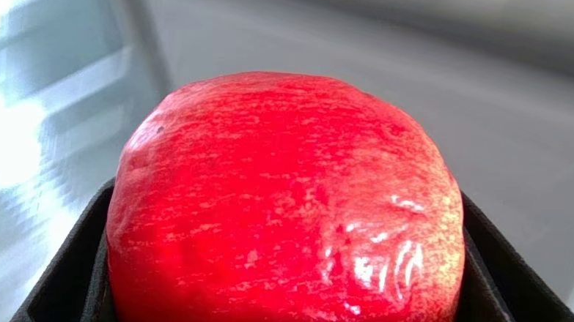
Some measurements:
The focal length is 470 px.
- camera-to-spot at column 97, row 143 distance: 0.677m
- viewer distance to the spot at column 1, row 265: 0.627m
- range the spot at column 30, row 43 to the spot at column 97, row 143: 0.164m
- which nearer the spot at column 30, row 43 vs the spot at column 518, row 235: the spot at column 518, row 235
